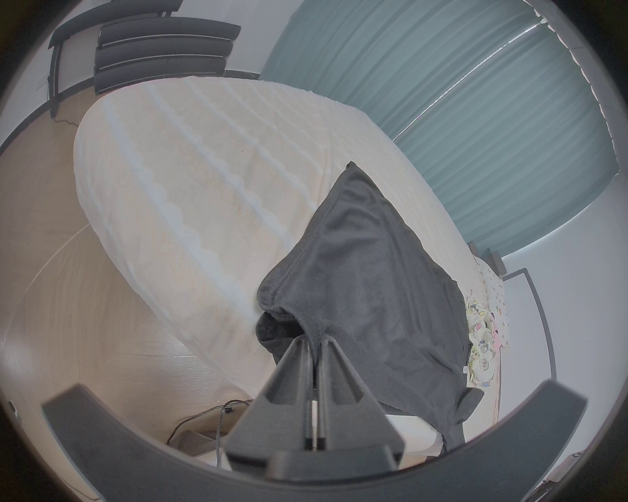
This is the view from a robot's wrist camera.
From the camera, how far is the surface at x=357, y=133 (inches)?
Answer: 22.0 inches
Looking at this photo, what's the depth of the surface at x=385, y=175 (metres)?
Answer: 0.472 metres
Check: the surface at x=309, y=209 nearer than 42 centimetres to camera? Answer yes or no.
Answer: Yes
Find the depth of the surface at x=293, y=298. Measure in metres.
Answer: 0.137 metres
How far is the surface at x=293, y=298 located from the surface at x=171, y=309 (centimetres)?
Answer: 10.6 centimetres
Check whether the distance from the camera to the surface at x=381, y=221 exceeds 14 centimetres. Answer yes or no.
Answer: Yes
